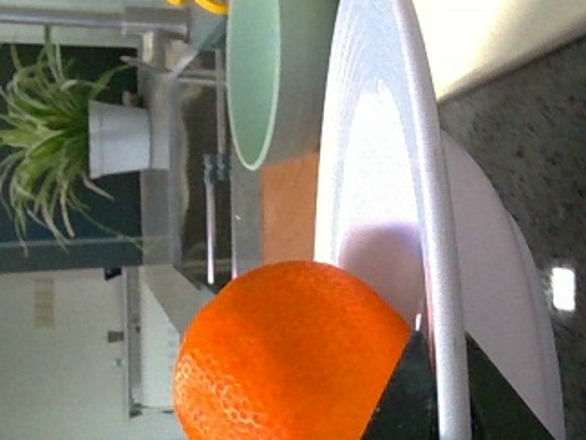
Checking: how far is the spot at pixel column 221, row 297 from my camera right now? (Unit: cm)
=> Estimated at 19.7 cm.
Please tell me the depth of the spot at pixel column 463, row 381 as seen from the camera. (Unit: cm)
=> About 8.3 cm from the camera.
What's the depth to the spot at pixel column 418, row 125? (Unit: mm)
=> 93 mm, roughly.
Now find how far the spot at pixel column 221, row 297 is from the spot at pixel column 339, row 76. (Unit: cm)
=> Around 8.6 cm.
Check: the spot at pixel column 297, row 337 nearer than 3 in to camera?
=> no
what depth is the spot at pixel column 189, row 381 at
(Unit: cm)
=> It's 18.7 cm away.
